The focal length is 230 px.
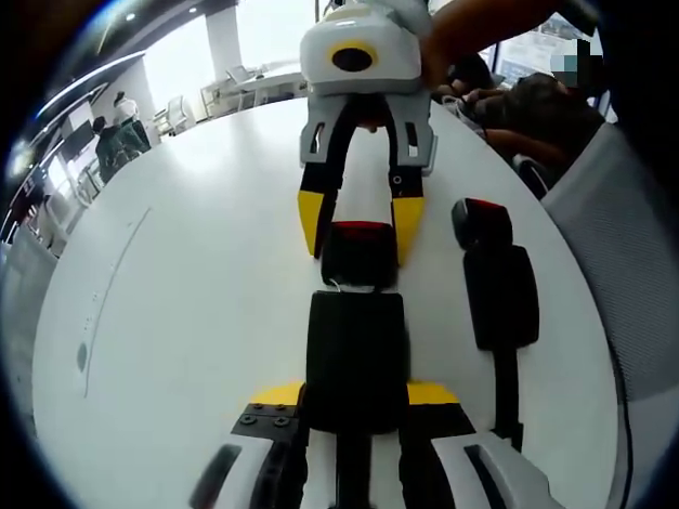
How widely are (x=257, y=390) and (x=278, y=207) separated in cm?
16.4

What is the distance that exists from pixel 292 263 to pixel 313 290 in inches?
1.18

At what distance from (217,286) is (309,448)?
137mm

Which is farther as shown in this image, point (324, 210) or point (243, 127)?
point (243, 127)

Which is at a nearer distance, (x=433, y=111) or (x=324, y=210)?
(x=324, y=210)

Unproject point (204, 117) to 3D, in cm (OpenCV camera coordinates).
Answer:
(-261.6, -268.1, 327.5)

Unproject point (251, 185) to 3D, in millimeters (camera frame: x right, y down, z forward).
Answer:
(-104, -82, 249)

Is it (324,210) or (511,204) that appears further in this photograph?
(511,204)

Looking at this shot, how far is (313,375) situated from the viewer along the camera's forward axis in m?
0.093

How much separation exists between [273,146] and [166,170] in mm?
255

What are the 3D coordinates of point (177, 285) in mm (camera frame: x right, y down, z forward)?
(-149, 25, 170)

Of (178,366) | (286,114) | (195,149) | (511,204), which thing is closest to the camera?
(178,366)

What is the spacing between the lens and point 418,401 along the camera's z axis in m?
0.077

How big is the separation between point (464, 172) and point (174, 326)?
348mm

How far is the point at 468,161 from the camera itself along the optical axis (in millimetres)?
266

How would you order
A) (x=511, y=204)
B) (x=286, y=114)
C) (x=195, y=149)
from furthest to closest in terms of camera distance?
(x=286, y=114) → (x=195, y=149) → (x=511, y=204)

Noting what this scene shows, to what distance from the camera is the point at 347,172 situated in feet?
0.812

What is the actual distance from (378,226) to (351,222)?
1.9 cm

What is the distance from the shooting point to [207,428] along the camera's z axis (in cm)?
9.9

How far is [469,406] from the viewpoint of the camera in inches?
3.90

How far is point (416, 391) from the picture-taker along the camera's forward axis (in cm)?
8.4

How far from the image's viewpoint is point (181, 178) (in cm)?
30.5

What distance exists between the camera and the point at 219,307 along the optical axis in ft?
0.509
